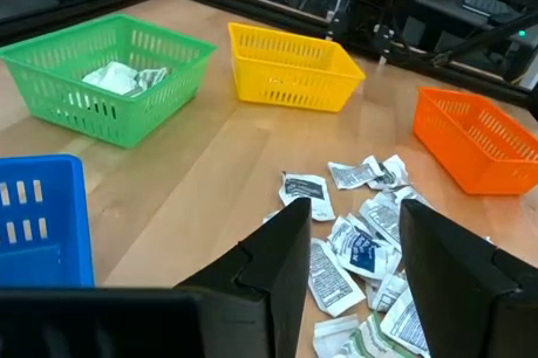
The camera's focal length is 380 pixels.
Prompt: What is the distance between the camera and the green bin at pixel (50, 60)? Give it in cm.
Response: 31.8 cm.

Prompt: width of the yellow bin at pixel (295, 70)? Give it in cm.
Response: 14.3 cm.

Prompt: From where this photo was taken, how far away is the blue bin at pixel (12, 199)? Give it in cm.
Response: 19.7 cm.

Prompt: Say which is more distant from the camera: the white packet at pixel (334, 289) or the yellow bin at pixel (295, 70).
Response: The yellow bin.

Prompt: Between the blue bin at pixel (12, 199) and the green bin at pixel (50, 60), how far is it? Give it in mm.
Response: 172 mm.

